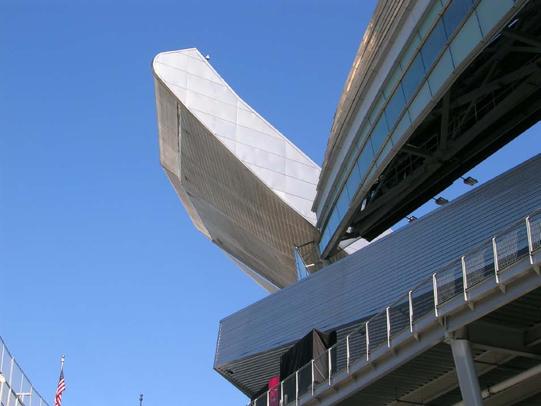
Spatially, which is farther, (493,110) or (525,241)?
(493,110)

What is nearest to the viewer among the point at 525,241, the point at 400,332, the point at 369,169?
the point at 525,241

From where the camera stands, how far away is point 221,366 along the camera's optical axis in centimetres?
3259

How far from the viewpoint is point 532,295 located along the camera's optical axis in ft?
47.1

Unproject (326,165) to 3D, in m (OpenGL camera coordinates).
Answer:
(2.39, 1.57, -31.53)

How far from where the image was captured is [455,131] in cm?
2528

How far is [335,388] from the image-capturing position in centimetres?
1908

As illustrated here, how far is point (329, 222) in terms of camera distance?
106ft

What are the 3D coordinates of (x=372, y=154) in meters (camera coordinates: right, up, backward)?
(3.57, 1.70, -26.06)

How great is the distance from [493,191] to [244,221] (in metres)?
19.2

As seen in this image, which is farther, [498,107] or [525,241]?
[498,107]

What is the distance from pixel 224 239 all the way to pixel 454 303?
32.1 meters

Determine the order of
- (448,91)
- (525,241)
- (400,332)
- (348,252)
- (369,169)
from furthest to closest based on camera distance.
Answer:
(348,252), (369,169), (448,91), (400,332), (525,241)

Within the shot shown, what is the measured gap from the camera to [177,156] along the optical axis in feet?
138

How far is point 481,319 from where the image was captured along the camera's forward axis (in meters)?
15.1

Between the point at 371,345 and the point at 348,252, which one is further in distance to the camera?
the point at 348,252

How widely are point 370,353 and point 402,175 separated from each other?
12381 mm

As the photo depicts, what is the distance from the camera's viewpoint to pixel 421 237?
2502cm

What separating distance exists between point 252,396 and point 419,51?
18883 mm

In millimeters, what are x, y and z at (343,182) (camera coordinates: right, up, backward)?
(2923, 801, -29609)

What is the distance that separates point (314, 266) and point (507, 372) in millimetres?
19480

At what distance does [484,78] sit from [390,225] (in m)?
8.97

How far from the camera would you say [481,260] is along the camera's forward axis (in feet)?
48.4
